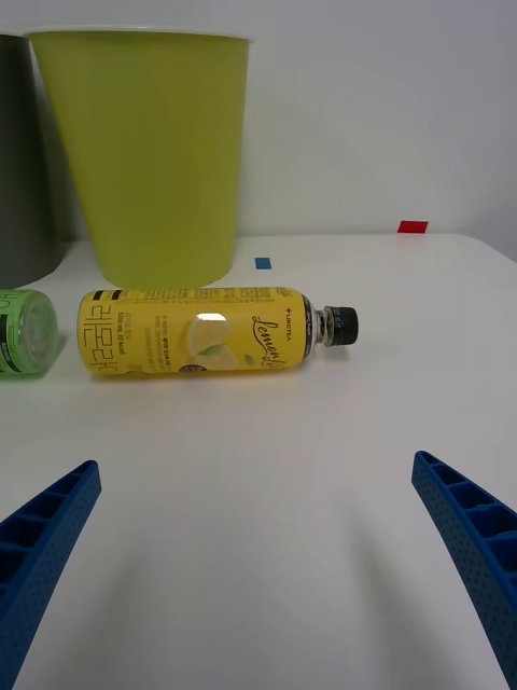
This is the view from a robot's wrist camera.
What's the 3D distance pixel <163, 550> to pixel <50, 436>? Looks like 4.6 inches.
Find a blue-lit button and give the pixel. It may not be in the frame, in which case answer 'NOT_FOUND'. NOT_FOUND
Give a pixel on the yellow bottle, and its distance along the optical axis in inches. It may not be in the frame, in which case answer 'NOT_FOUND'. <200, 332>, 11.7 inches
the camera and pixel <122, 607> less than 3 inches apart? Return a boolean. false
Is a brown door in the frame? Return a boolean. false
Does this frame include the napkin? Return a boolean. false
